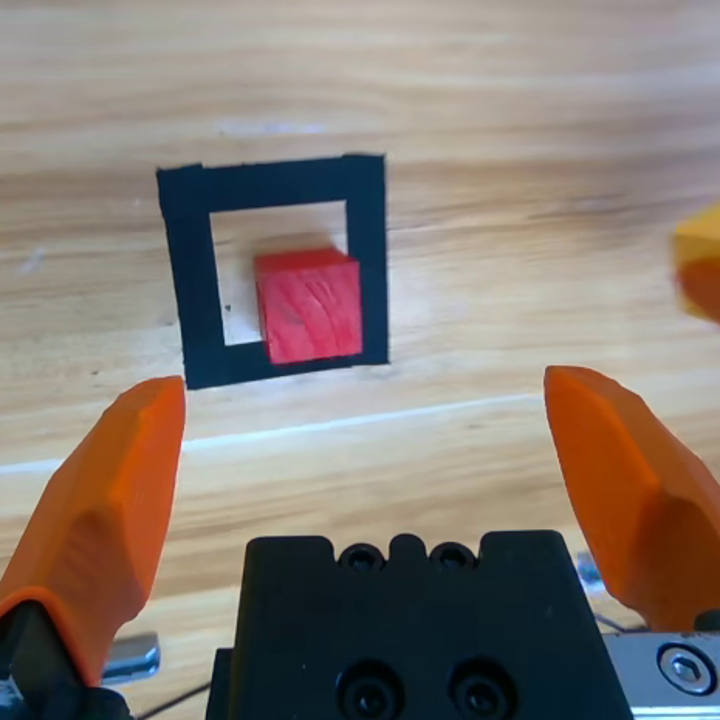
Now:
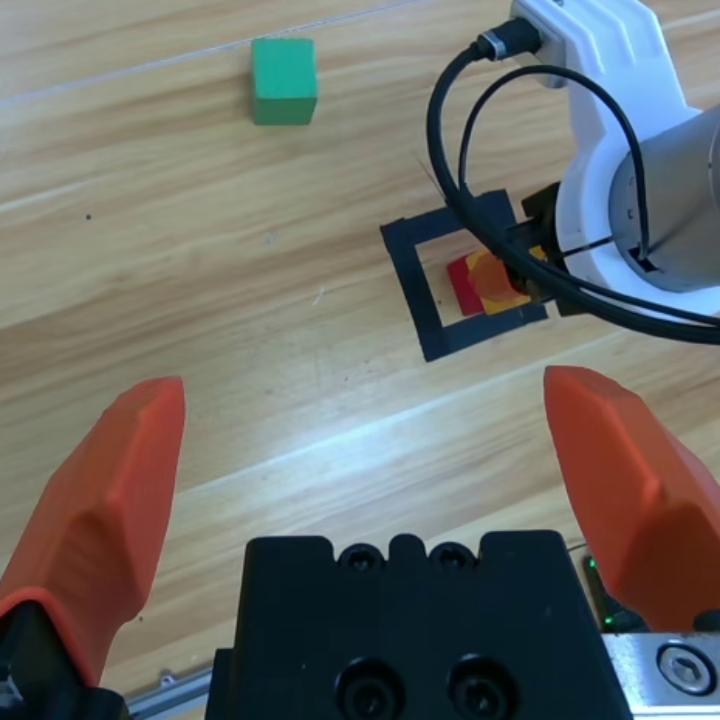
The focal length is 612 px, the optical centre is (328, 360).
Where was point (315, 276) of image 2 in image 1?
[30, 226]
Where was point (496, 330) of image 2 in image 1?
[304, 368]
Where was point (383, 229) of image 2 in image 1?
[160, 178]
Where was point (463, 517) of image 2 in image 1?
[194, 584]
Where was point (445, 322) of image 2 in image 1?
[229, 339]
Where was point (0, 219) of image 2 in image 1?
out of view
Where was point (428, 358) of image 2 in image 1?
[191, 384]
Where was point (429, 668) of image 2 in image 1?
on the gripper
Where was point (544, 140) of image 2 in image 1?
[475, 89]
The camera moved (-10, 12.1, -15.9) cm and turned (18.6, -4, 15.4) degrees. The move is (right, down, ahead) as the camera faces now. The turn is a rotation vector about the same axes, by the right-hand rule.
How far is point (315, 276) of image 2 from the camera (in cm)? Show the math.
In image 1: (30, 226)
Lens distortion: small
Corrected for the turn = (30, 226) rotated by (-18.6, 4, -15.4) degrees = (83, 502)
Parallax in x = 83 − 315 = -232 px
Pixels from centre = 83 − 328 = -245 px
Depth = (focal length × move right − pixels from centre × move ahead) ÷ parallax = (612 × (-10) − (-245) × (-15.9)) ÷ (-232) = (-6120 − 3895.5) ÷ (-232) = -10015.5 ÷ (-232) = 43.2 cm
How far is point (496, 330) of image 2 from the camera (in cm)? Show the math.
In image 1: (304, 368)
Lens distortion: small
Corrected for the turn = (304, 368) rotated by (-18.6, 4, -15.4) degrees = (377, 573)
Parallax in y = 573 − 330 = 243 px
Pixels from centre = 573 − 360 = 213 px
Depth = (focal length × move down − pixels from centre × move ahead) ÷ parallax = (612 × 12.1 − 213 × (-15.9)) ÷ 243 = (7405.2 − (-3386.7)) ÷ 243 = 10791.9 ÷ 243 = 44.4 cm
